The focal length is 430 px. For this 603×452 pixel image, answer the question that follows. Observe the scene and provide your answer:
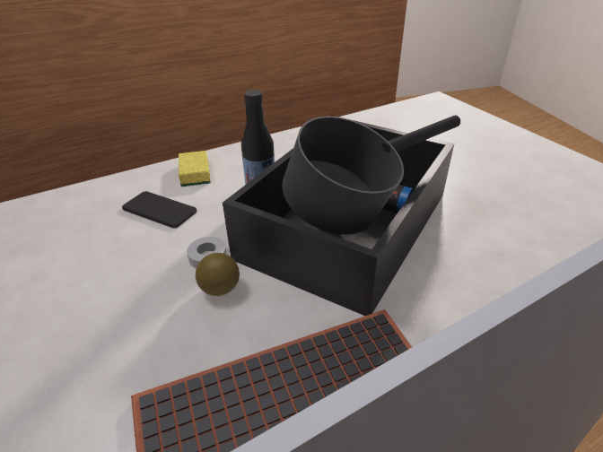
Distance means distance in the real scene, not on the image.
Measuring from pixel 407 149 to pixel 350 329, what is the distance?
1.394ft

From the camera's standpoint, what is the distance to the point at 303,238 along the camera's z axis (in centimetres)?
62.3

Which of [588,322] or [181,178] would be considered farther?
[181,178]

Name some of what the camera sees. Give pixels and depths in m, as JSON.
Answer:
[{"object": "pot", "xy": [350, 167], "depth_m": 0.759}, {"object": "phone", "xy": [160, 209], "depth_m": 0.859}, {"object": "sponge", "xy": [194, 169], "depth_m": 0.936}]

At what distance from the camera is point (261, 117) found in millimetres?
758

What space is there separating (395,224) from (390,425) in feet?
1.067

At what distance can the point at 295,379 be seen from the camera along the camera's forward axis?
54.5cm

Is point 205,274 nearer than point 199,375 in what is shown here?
No

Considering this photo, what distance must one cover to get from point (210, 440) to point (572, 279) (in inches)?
16.32

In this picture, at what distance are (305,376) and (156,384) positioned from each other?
0.192 metres

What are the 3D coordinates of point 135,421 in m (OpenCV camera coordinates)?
(-0.193, 0.227, 0.510)

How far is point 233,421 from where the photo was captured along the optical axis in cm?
50.6

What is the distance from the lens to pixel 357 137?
2.358 ft

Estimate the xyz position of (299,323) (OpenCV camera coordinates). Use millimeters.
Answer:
(-3, 143, 637)

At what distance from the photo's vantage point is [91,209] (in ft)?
2.876

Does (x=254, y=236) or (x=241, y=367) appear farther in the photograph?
(x=254, y=236)

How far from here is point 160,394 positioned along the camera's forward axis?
1.752ft

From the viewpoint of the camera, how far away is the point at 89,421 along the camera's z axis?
526 mm
